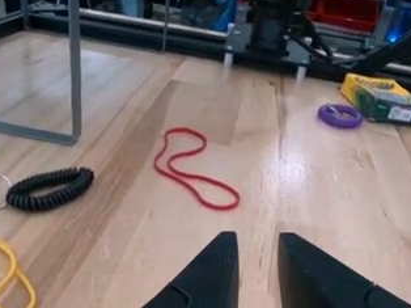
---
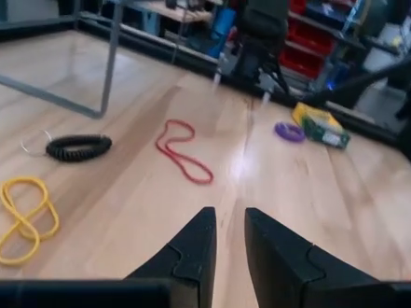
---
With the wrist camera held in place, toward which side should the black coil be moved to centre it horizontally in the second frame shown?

right

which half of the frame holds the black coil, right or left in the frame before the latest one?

left

